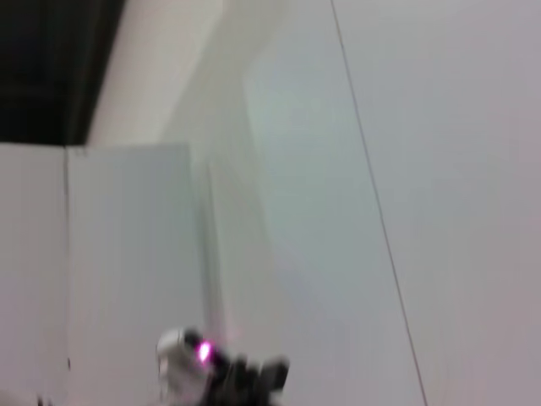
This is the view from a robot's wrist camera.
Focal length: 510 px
Query: What depth does the camera see the point at [288, 195] at (centimeters)?
Result: 106
Query: Estimate how far the point at [232, 327] lies from the point at [389, 317] in the physical scene. Give it in centimeters.
Result: 61
Query: Okay, the point at [389, 317] versus the point at [71, 323]: which one's closer to the camera?
Result: point at [389, 317]
